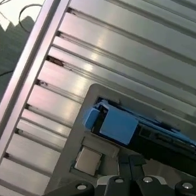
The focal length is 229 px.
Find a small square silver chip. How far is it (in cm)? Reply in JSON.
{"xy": [88, 161], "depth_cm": 32.3}
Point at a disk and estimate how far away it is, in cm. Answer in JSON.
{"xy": [150, 135], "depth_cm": 19.0}
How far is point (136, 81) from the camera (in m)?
0.348
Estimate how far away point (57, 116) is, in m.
0.344
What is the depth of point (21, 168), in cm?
34.1
